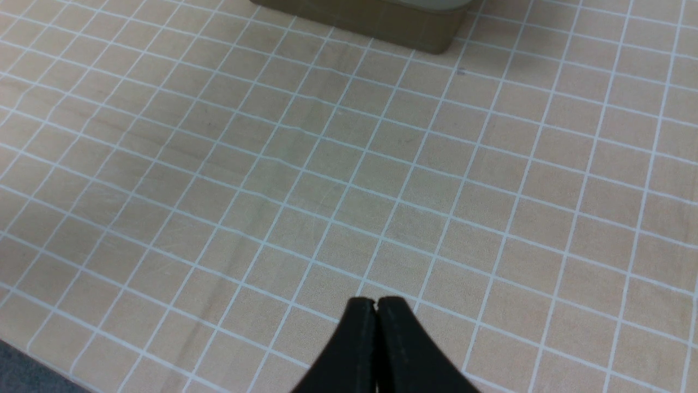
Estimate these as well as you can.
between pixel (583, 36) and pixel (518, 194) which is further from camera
pixel (583, 36)
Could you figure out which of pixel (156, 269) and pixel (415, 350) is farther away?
pixel (156, 269)
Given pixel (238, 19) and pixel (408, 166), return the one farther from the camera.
pixel (238, 19)
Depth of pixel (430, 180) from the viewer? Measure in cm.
~44.7 cm
